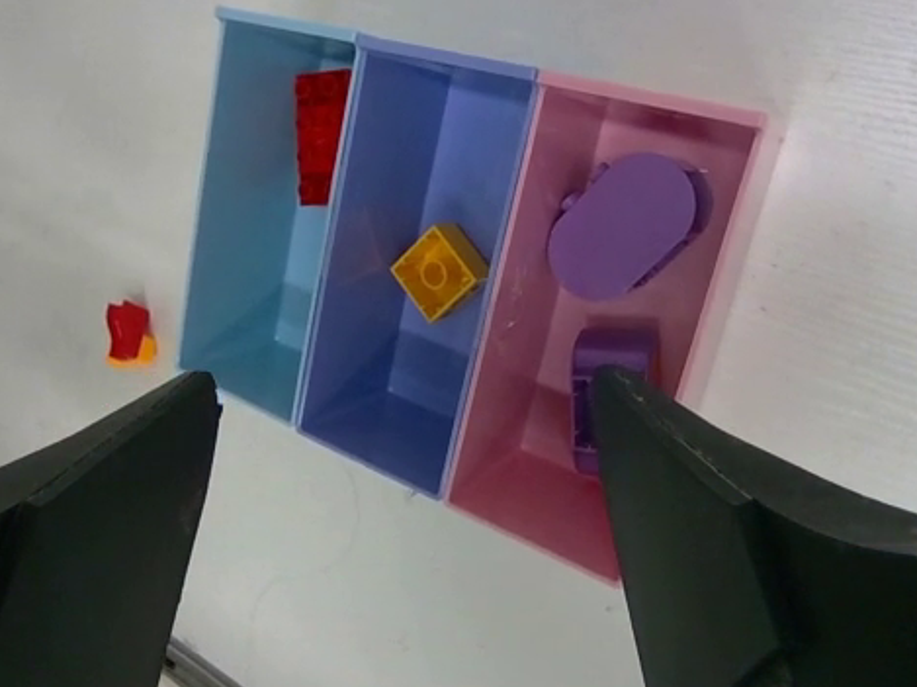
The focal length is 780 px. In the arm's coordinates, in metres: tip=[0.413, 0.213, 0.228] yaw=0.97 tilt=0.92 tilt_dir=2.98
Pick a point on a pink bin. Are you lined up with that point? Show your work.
Pink bin: pixel (515, 478)
Where the gripper would land if it went straight down: (651, 297)
Error right in the picture ≈ -0.051 m
Error up in the picture ≈ -0.077 m
Picture right, in the arm's axes = (cos(yaw), sin(yaw)) = (cos(0.97), sin(0.97)) = (0.565, 0.825)
Picture up, in the arm's axes = (-sin(yaw), cos(yaw)) = (-0.825, 0.565)
Move = error right × picture right + error up × picture up = -0.051 × (0.565, 0.825) + (-0.077) × (-0.825, 0.565) = (0.035, -0.086) m
Goal = tip + move = (0.413, 0.213) + (0.035, -0.086) = (0.448, 0.127) m
Length of the move = √(0.035² + (-0.086)²) = 0.093 m
Lined up (within 0.02 m)? 0.093 ≥ 0.02, so no
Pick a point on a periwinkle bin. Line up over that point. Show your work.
Periwinkle bin: pixel (436, 120)
Where the gripper would land if it went straight down: (651, 297)
Error right in the picture ≈ -0.096 m
Error up in the picture ≈ 0.078 m
Picture right, in the arm's axes = (cos(yaw), sin(yaw)) = (cos(0.97), sin(0.97)) = (0.565, 0.825)
Picture up, in the arm's axes = (-sin(yaw), cos(yaw)) = (-0.825, 0.565)
Move = error right × picture right + error up × picture up = -0.096 × (0.565, 0.825) + 0.078 × (-0.825, 0.565) = (-0.119, -0.035) m
Goal = tip + move = (0.413, 0.213) + (-0.119, -0.035) = (0.294, 0.178) m
Length of the move = √((-0.119)² + (-0.035)²) = 0.124 m
Lined up before moving (within 0.02 m)? 0.124 ≥ 0.02, so no
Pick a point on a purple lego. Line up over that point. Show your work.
Purple lego: pixel (618, 229)
Where the gripper would land if it went straight down: (651, 297)
Error right in the picture ≈ -0.005 m
Error up in the picture ≈ 0.028 m
Picture right, in the arm's axes = (cos(yaw), sin(yaw)) = (cos(0.97), sin(0.97)) = (0.565, 0.825)
Picture up, in the arm's axes = (-sin(yaw), cos(yaw)) = (-0.825, 0.565)
Move = error right × picture right + error up × picture up = -0.005 × (0.565, 0.825) + 0.028 × (-0.825, 0.565) = (-0.026, 0.012) m
Goal = tip + move = (0.413, 0.213) + (-0.026, 0.012) = (0.387, 0.225) m
Length of the move = √((-0.026)² + 0.012²) = 0.029 m
Lined up before moving (within 0.02 m)? 0.029 ≥ 0.02, so no
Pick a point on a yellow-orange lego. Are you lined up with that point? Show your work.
Yellow-orange lego: pixel (440, 269)
Where the gripper would land if it went straight down: (651, 297)
Error right in the picture ≈ -0.088 m
Error up in the picture ≈ 0.011 m
Picture right, in the arm's axes = (cos(yaw), sin(yaw)) = (cos(0.97), sin(0.97)) = (0.565, 0.825)
Picture up, in the arm's axes = (-sin(yaw), cos(yaw)) = (-0.825, 0.565)
Move = error right × picture right + error up × picture up = -0.088 × (0.565, 0.825) + 0.011 × (-0.825, 0.565) = (-0.059, -0.066) m
Goal = tip + move = (0.413, 0.213) + (-0.059, -0.066) = (0.354, 0.147) m
Length of the move = √((-0.059)² + (-0.066)²) = 0.089 m
Lined up (within 0.02 m)? 0.089 ≥ 0.02, so no
